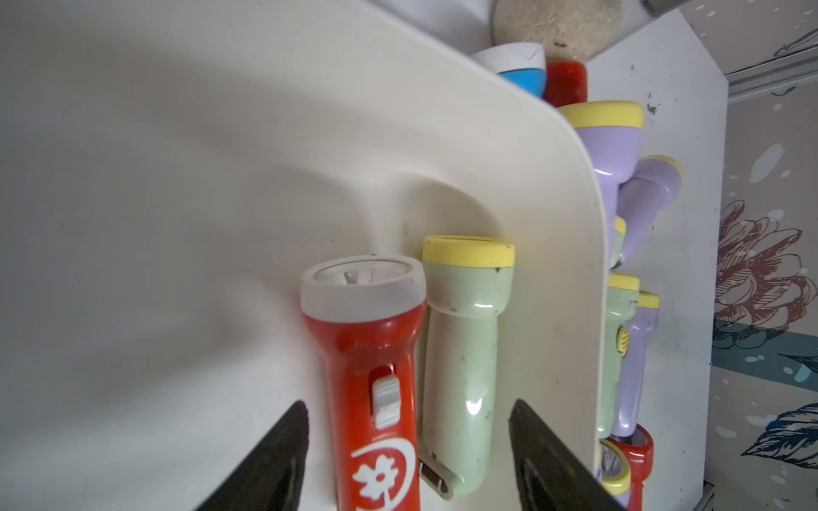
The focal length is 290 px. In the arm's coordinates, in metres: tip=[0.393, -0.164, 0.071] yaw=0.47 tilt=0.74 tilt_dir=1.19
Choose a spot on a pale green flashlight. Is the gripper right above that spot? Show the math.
Pale green flashlight: pixel (465, 354)
Spot straight below the gripper: (389, 397)
Offset right in the picture ≈ 0.047 m
Offset up in the picture ≈ 0.003 m
Picture right, in the arm's axes = (cos(yaw), sin(yaw)) = (cos(0.47), sin(0.47)) = (0.892, 0.453)
Picture up, in the arm's axes = (-sin(yaw), cos(yaw)) = (-0.453, 0.892)
Move = offset right * picture right + offset up * picture up = 0.047 * (0.892, 0.453) + 0.003 * (-0.453, 0.892) = (0.041, 0.024) m
New position = tip + move = (0.393, -0.164) + (0.041, 0.024) = (0.434, -0.140) m
Length of the move = sqrt(0.041^2 + 0.024^2) = 0.048 m
Lined up (within 0.02 m)? 0.048 >= 0.02, so no
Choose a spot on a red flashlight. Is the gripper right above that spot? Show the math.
Red flashlight: pixel (367, 354)
Spot straight below the gripper: (389, 397)
Offset right in the picture ≈ -0.009 m
Offset up in the picture ≈ 0.017 m
Picture right, in the arm's axes = (cos(yaw), sin(yaw)) = (cos(0.47), sin(0.47)) = (0.892, 0.453)
Picture up, in the arm's axes = (-sin(yaw), cos(yaw)) = (-0.453, 0.892)
Move = offset right * picture right + offset up * picture up = -0.009 * (0.892, 0.453) + 0.017 * (-0.453, 0.892) = (-0.016, 0.011) m
New position = tip + move = (0.393, -0.164) + (-0.016, 0.011) = (0.377, -0.153) m
Length of the move = sqrt((-0.016)^2 + 0.011^2) = 0.019 m
Lined up (within 0.02 m)? 0.019 < 0.02, so yes
